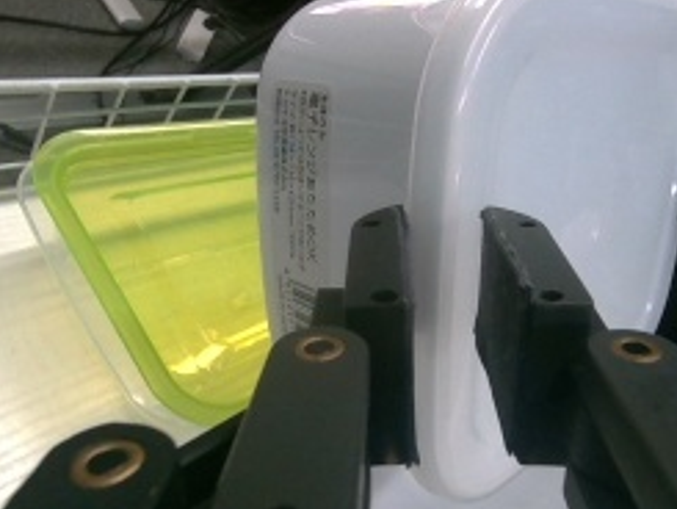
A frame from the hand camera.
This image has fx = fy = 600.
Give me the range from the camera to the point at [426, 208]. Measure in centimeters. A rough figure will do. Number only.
11

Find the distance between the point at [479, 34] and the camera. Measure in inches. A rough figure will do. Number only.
4

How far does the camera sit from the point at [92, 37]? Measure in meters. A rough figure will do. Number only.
1.59

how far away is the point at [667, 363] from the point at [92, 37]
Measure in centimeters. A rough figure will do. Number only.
175

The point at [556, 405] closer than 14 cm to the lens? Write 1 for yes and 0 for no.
1

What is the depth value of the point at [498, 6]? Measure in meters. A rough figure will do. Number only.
0.11

